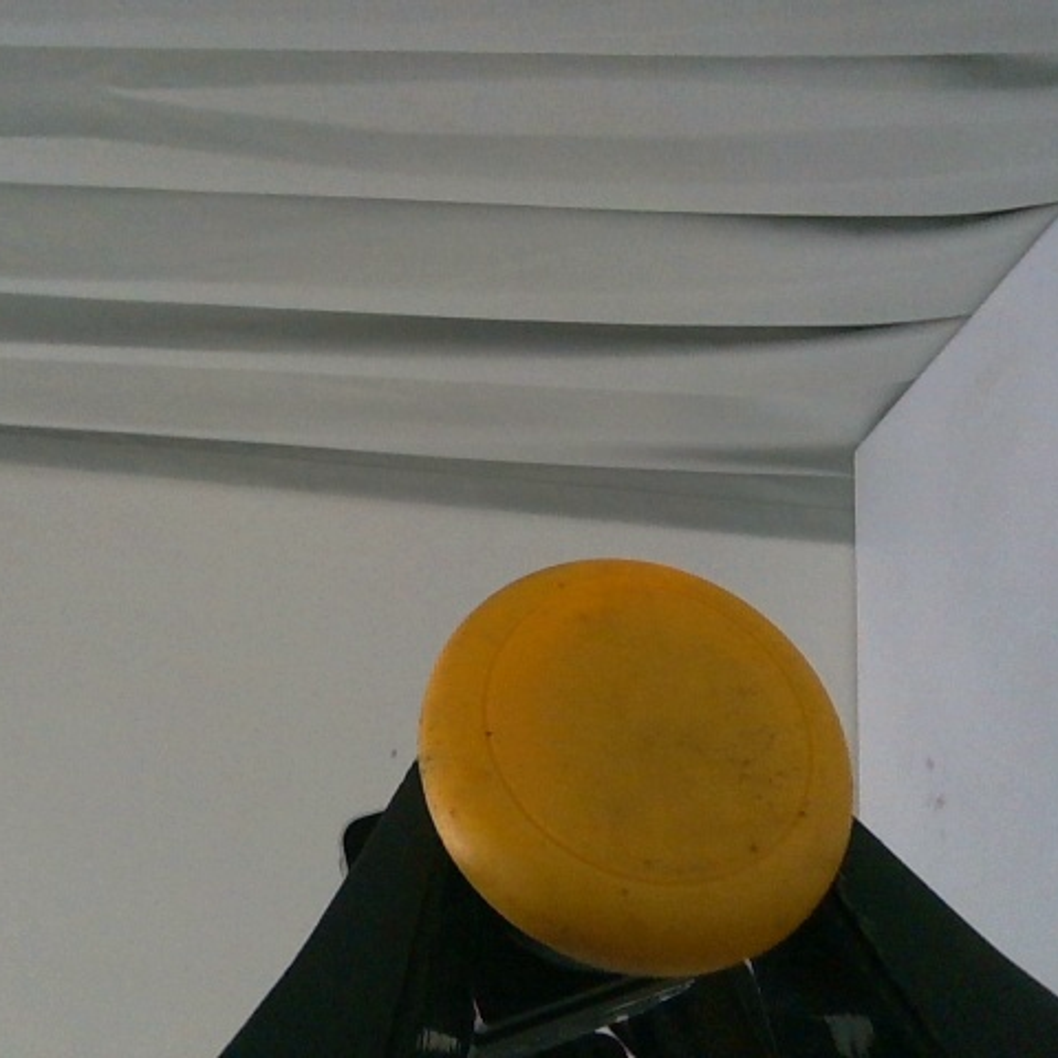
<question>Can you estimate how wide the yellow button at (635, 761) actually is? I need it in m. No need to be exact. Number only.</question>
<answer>0.04</answer>
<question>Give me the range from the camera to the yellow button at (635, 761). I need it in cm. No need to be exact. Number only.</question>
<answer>7</answer>
